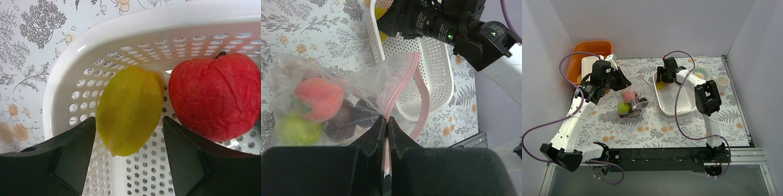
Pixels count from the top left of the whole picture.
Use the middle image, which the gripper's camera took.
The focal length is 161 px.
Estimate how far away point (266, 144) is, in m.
0.336
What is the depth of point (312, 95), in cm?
24.6
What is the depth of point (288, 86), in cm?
33.1
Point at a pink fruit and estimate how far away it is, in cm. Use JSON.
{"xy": [318, 98], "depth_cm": 24.9}
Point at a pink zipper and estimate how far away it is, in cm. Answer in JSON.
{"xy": [404, 79], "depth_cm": 15.5}
